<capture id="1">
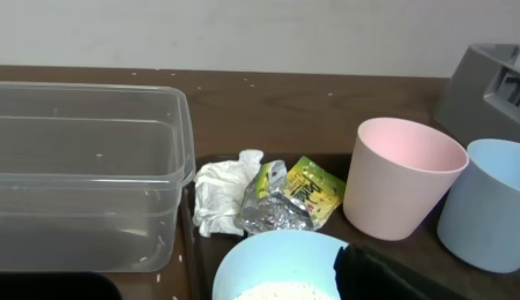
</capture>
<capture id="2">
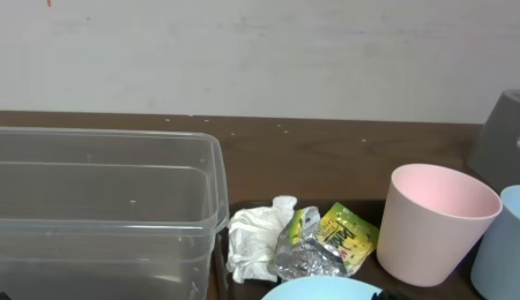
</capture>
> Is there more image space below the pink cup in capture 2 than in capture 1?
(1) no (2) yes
(1) no
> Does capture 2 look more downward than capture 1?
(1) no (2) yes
(1) no
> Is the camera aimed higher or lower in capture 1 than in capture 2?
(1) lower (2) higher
(1) lower
